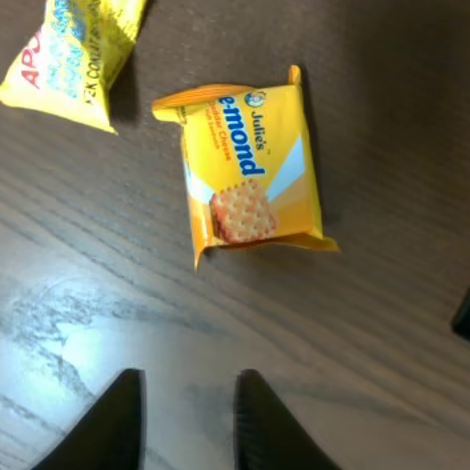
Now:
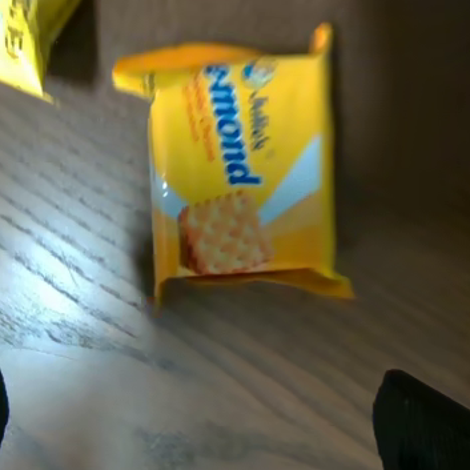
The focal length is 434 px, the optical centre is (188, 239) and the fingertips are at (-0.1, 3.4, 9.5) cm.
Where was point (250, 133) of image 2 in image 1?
[254, 139]
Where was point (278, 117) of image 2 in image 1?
[271, 127]
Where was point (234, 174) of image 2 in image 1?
[246, 167]
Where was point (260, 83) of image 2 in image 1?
[257, 105]
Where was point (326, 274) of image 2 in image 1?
[319, 236]
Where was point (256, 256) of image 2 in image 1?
[267, 225]
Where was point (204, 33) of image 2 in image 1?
[214, 79]
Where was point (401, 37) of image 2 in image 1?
[348, 68]
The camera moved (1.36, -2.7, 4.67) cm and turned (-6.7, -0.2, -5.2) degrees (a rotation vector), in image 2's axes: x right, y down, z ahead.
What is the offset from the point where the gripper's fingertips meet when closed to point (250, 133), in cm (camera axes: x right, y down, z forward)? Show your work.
In image 1: (254, 139)
Lens distortion: small
With the camera's turn undone = (254, 139) rotated by (6.7, 0.2, 5.2) degrees = (269, 91)
Parallax in y = 91 - 133 = -42 px
Pixels from centre = 91 - 239 = -148 px
Depth = (focal length * move down - pixels from centre * move ahead) / parallax = (434 * (-2.7) - (-148) * 4.67) / (-42) = (-1171.8 - (-691.16)) / (-42) = -480.64 / (-42) = 11.4 cm
Right of the camera = (x - centre x) * depth / focal length = (250 - 188) * 11.4 / 434 = 1.6 cm
Down from the camera = (y - centre y) * depth / focal length = (133 - 239) * 11.4 / 434 = -2.8 cm
From the fingertips = (right, down, depth) - fingertips = (1.6, -2.8, 11.4) - (-0.1, 3.4, 9.5) = (1.7, -6.2, 1.9) cm
Between the fingers? no
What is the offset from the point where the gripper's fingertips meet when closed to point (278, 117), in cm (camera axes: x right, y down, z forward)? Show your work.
In image 1: (271, 127)
Lens distortion: small
With the camera's turn undone = (271, 127) rotated by (6.7, 0.2, 5.2) degrees = (288, 79)
Parallax in y = 79 - 117 = -38 px
Pixels from centre = 79 - 239 = -160 px
Depth = (focal length * move down - pixels from centre * move ahead) / parallax = (434 * (-2.7) - (-160) * 4.67) / (-38) = (-1171.8 - (-747.2)) / (-38) = -424.6 / (-38) = 11.2 cm
Right of the camera = (x - centre x) * depth / focal length = (278 - 188) * 11.2 / 434 = 2.3 cm
Down from the camera = (y - centre y) * depth / focal length = (117 - 239) * 11.2 / 434 = -3.1 cm
From the fingertips = (right, down, depth) - fingertips = (2.3, -3.1, 11.2) - (-0.1, 3.4, 9.5) = (2.4, -6.5, 1.7) cm
Between the fingers? no
